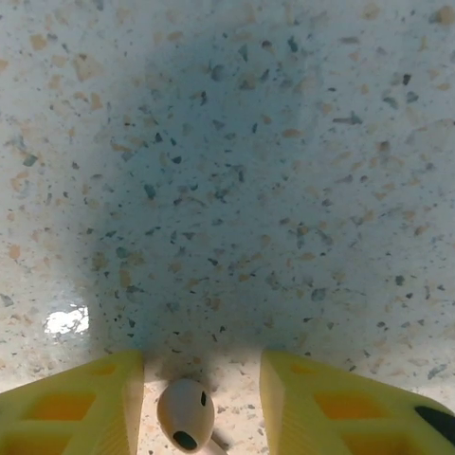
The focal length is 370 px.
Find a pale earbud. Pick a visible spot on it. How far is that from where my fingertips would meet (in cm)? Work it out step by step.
Where the fingertips would meet: at (201, 369), depth ≈ 9.3 cm
Pale earbud: at (185, 411), depth ≈ 8.5 cm
Forward = object depth − fingertip depth = 8.5 − 9.3 = -0.8 cm
Right of the fingertips ≈ -0.4 cm
Down from the fingertips ≈ 0.7 cm
Distance = √(forward² + right² + down²) = √((-0.8)² + (-0.4)² + 0.7²) = 1.1 cm
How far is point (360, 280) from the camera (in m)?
0.082
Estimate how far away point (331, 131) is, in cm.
7.2
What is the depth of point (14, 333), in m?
0.093
